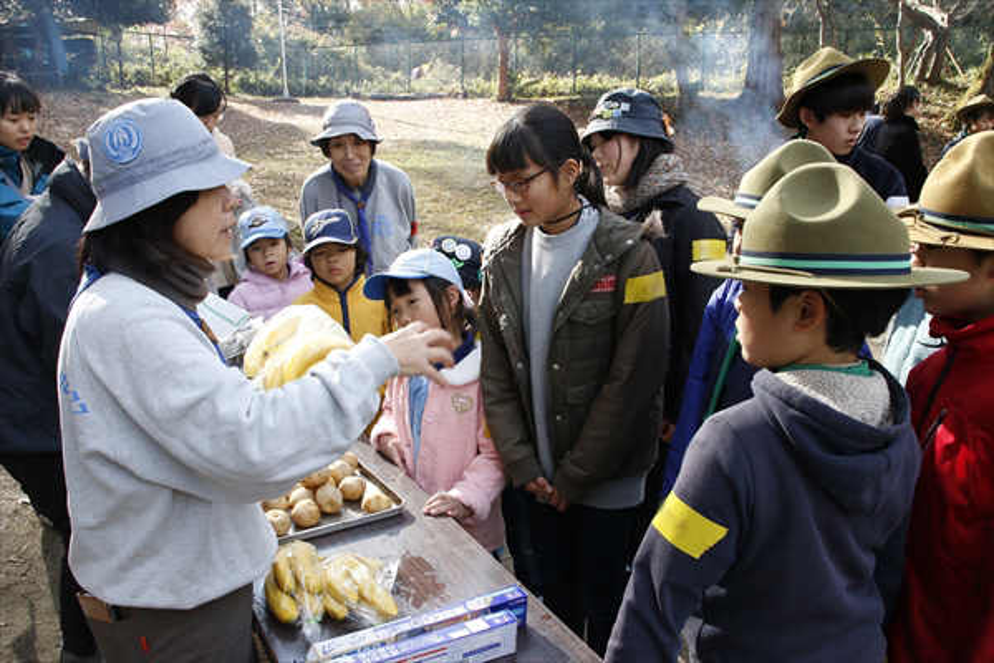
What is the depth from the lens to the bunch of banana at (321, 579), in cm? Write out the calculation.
Opposite edges: (264, 582), (394, 576)
True size across the line of sight ≈ 33.9 cm
Size in the image = √((394 - 264)² + (582 - 576)²) = 130 px
Focal length ≈ 670 px
Distance = focal length · true size / size in the image = 670 · 33.9 / 130 = 174.7 cm
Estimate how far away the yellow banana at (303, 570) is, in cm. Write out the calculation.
Opposite edges: (304, 541), (308, 592)
True size across the line of sight ≈ 13.6 cm
Size in the image = √((308 - 304)² + (592 - 541)²) = 51 px
Distance = focal length · true size / size in the image = 670 · 13.6 / 51 = 178.7 cm
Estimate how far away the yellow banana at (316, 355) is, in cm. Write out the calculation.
Opposite edges: (283, 379), (348, 339)
True size across the line of sight ≈ 21.5 cm
Size in the image = √((348 - 283)² + (379 - 339)²) = 76 px
Distance = focal length · true size / size in the image = 670 · 21.5 / 76 = 189.5 cm
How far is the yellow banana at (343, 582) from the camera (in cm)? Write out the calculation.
Opposite edges: (325, 561), (348, 605)
True size across the line of sight ≈ 12.8 cm
Size in the image = √((348 - 325)² + (605 - 561)²) = 50 px
Distance = focal length · true size / size in the image = 670 · 12.8 / 50 = 171.5 cm
